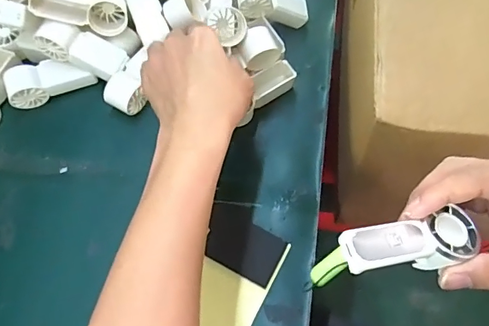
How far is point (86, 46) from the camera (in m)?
0.457
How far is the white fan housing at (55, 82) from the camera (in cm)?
48.9
